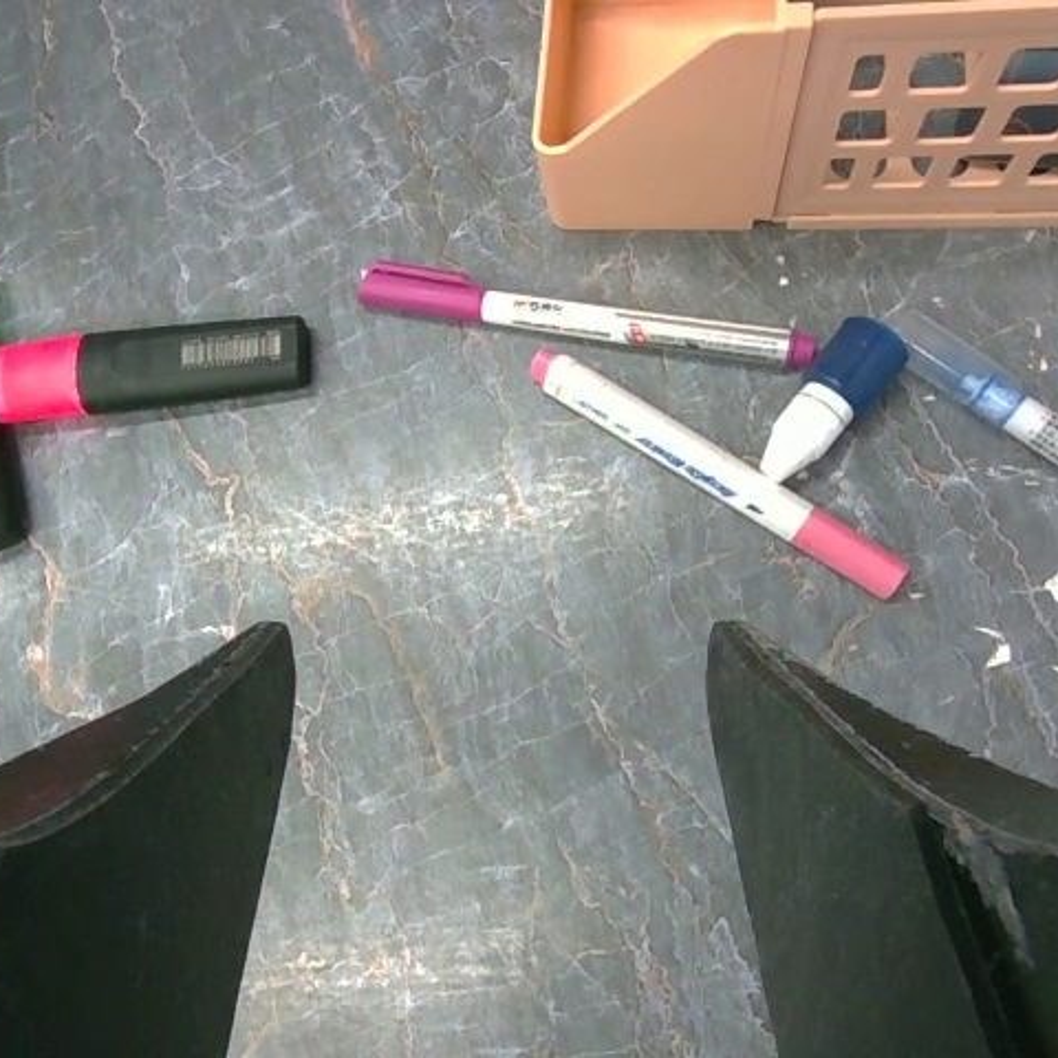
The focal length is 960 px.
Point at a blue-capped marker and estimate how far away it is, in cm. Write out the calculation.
Pixel: (860, 362)
Opposite edges: (766, 475), (889, 328)
Apparent span = √((889 − 766)² + (475 − 328)²) = 192 px
Real span ≈ 5.3 cm
Distance from the camera = focal length × real span / apparent span = 960 × 5.3 / 192 = 26.5 cm
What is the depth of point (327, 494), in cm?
29.9
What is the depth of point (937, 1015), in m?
0.070
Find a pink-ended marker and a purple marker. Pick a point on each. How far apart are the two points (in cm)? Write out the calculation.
Pink-ended marker: at (847, 552), depth ≈ 26.2 cm
Purple marker: at (400, 287), depth ≈ 29.9 cm
Gap across the image ≈ 15.1 cm
Depth gap = 29.9 − 26.2 = 3.7 cm
Distance = √(gap across the image² + depth gap²) = √(15.1² + 3.7²) = 15.5 cm
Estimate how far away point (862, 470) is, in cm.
27.5
